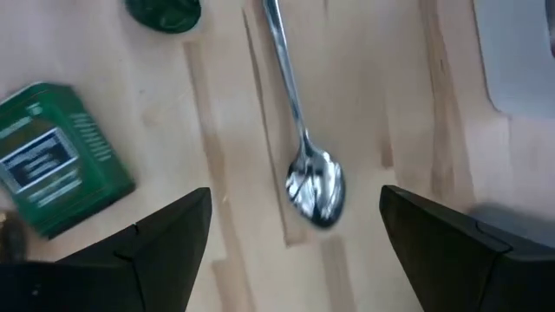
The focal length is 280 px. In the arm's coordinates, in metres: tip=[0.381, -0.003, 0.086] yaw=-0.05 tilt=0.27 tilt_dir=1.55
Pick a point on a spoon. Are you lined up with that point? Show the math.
Spoon: at (305, 165)
Going straight down, the gripper lands at: (292, 170)
Error right in the picture ≈ 0.009 m
Error up in the picture ≈ 0.003 m
Picture right, in the arm's axes = (cos(yaw), sin(yaw)) = (cos(-0.05), sin(-0.05)) = (0.999, -0.050)
Picture up, in the arm's axes = (-sin(yaw), cos(yaw)) = (0.050, 0.999)
Move = error right × picture right + error up × picture up = 0.009 × (0.999, -0.050) + 0.003 × (0.050, 0.999) = (0.009, 0.003) m
Target = tip + move = (0.381, -0.003) + (0.009, 0.003) = (0.390, 0.000) m
Length of the move = √(0.009² + 0.003²) = 0.009 m
Lined up (within 0.02 m)? 0.009 < 0.02, so yes
